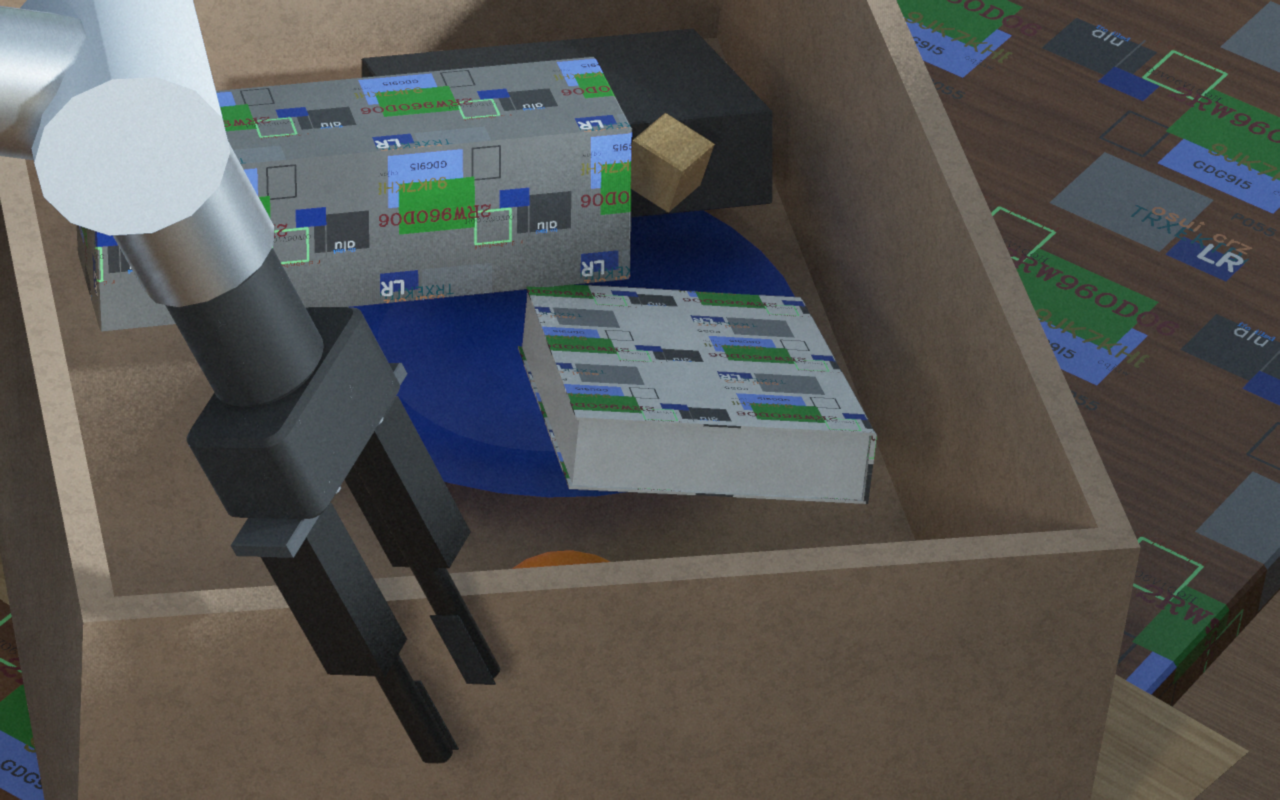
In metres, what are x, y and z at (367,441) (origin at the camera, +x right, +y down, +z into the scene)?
(-0.092, 0.014, 1.705)

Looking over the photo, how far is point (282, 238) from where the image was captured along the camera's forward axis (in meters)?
2.051

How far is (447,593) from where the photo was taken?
5.819 ft

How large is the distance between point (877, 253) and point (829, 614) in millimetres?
333

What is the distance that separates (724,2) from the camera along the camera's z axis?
7.964ft

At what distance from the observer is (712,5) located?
7.985 feet

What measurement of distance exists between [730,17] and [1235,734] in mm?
913

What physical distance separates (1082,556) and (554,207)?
11.82 inches

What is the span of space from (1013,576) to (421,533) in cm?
26.1

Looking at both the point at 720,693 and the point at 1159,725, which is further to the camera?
the point at 1159,725

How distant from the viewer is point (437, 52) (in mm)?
2321

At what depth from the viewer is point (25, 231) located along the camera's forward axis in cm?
199.4

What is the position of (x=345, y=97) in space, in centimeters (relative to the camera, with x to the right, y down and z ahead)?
(-12.2, -12.5, 208.4)

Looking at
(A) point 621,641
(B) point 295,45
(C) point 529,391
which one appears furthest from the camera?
(B) point 295,45

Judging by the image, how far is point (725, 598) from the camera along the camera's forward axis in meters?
1.873

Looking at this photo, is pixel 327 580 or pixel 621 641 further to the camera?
pixel 621 641

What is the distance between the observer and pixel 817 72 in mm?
2268
